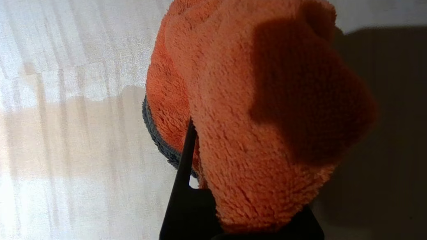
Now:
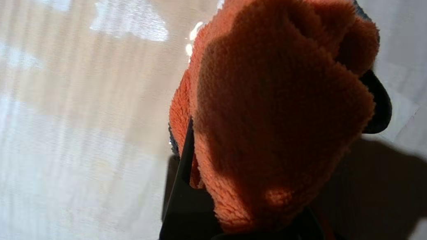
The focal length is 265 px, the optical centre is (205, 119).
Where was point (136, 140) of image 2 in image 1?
out of view
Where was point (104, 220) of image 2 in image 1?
[7, 238]
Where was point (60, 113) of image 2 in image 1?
out of view
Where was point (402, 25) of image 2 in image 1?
[86, 40]
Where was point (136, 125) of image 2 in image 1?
out of view
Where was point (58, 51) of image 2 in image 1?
out of view
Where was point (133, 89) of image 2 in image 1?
out of view
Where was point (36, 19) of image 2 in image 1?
out of view
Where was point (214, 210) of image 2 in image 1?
on the gripper
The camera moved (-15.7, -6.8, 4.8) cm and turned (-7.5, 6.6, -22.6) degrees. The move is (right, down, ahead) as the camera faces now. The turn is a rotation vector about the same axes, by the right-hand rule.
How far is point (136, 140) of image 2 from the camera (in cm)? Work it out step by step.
In image 1: out of view, so can't triangulate
Depth ≈ 14.8 cm
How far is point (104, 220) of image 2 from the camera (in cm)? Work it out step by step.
In image 1: (7, 238)
Lens distortion: small
Corrected for the turn = (7, 238) rotated by (7.5, -6.6, 22.6) degrees = (-65, 114)
Shift in x = -65 − 104 = -169 px
Pixels from centre = -65 − 205 = -270 px
Depth = (focal length × move right − pixels from centre × move ahead) ÷ shift = (265 × (-15.7) − (-270) × 4.8) ÷ (-169) = (-4160.5 − (-1296)) ÷ (-169) = -2864.5 ÷ (-169) = 16.9 cm
